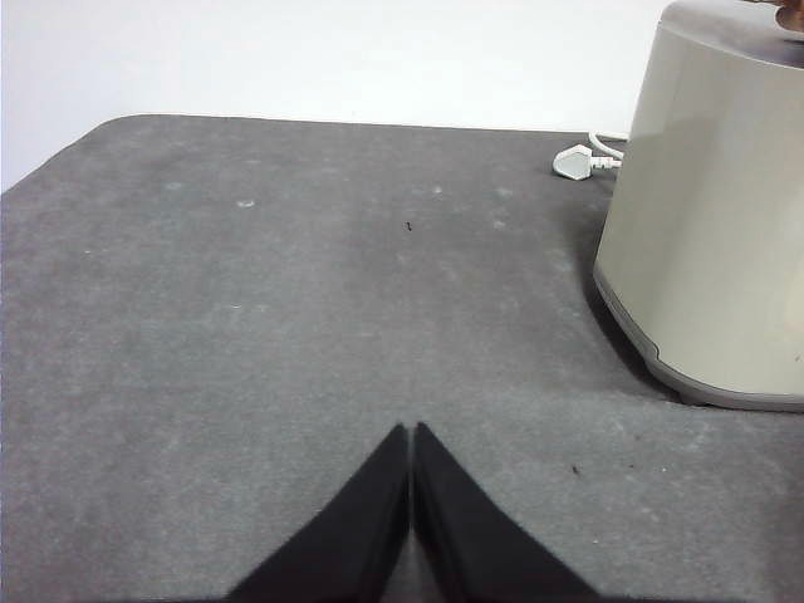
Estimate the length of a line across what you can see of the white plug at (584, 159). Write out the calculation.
Actual span ≈ 3.2 cm
Edge pixels: (579, 144), (590, 174)
Span in pixels = √((590 − 579)² + (174 − 144)²) = 32 px
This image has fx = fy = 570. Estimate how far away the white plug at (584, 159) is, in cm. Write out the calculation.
Distance = focal length × actual span ÷ span in pixels = 570 × 3.2 ÷ 32 = 57.0 cm
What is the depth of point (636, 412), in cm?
30.4
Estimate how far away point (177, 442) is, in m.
0.271
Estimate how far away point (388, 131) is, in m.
0.693
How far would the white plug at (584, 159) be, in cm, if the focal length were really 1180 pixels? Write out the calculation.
Distance = focal length × actual span ÷ span in pixels = 1180 × 3.2 ÷ 32 = 118.0 cm
